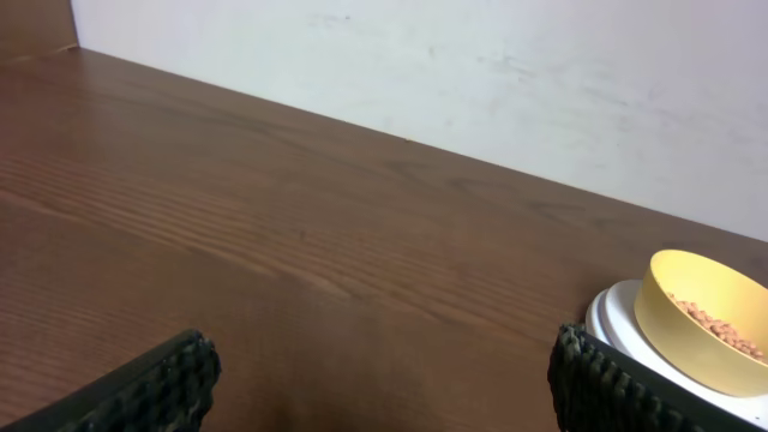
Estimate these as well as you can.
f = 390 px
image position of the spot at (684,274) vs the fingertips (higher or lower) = higher
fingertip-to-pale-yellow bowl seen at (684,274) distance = 35.5 centimetres
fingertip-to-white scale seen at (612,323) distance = 29.0 centimetres
